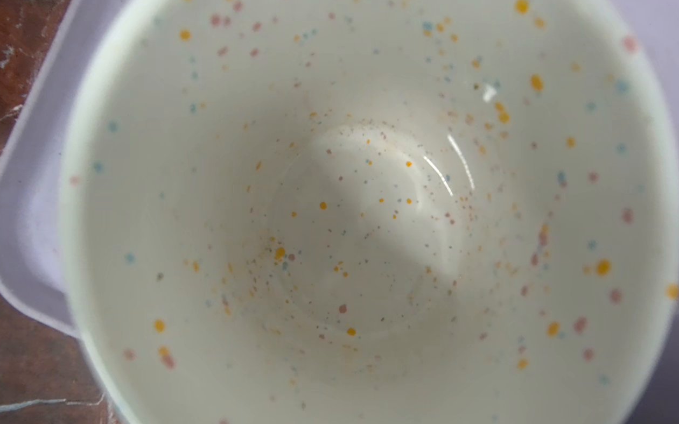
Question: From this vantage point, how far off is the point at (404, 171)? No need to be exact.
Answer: about 12 cm

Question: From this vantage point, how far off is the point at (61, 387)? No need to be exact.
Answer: about 15 cm

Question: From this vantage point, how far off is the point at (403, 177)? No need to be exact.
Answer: about 12 cm

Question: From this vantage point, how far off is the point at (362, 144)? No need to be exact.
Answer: about 12 cm

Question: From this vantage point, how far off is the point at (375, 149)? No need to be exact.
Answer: about 12 cm

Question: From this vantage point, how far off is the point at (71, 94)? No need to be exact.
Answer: about 15 cm

